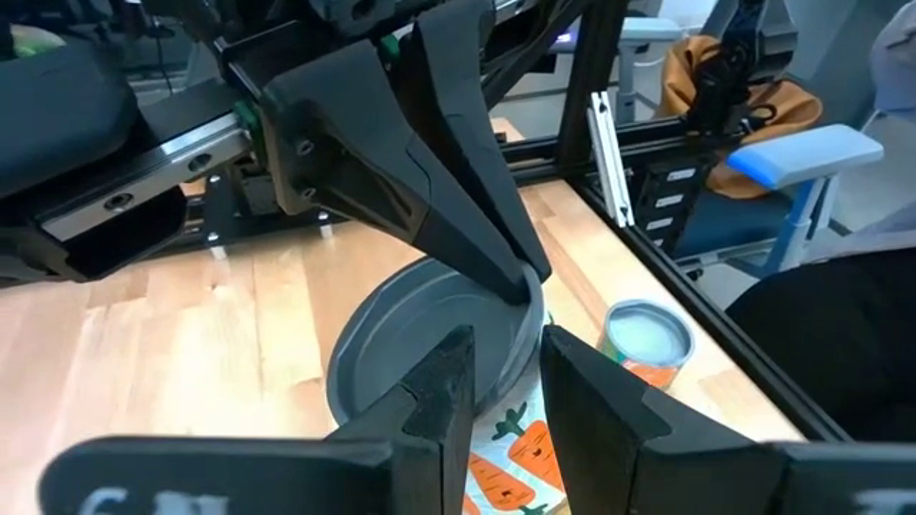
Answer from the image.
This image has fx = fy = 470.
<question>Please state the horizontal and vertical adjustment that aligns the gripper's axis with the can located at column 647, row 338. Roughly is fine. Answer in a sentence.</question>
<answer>Move the gripper 13 centimeters to the right and 11 centimeters down.</answer>
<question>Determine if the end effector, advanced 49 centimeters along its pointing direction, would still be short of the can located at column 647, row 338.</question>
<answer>No</answer>
